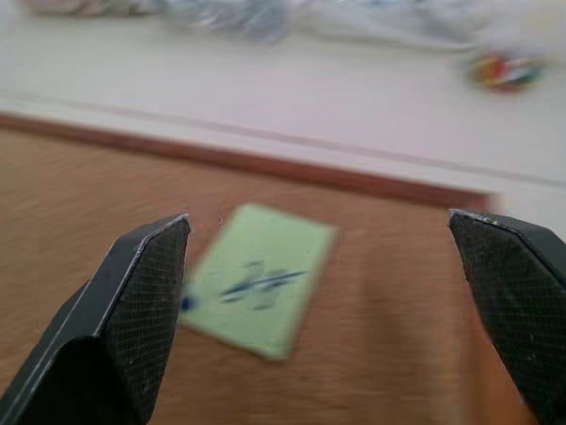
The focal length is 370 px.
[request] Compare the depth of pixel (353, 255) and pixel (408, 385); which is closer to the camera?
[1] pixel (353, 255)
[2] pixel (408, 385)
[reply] [2] pixel (408, 385)
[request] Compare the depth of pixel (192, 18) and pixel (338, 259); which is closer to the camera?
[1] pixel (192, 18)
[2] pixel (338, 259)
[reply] [2] pixel (338, 259)
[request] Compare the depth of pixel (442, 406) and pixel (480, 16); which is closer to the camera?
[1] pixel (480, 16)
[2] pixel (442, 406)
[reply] [2] pixel (442, 406)
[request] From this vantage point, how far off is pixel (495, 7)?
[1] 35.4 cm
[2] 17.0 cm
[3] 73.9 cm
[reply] [1] 35.4 cm
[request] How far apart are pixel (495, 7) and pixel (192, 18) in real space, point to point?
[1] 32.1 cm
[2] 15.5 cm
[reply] [1] 32.1 cm
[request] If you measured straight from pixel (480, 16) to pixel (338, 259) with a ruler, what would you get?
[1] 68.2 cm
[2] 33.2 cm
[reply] [2] 33.2 cm
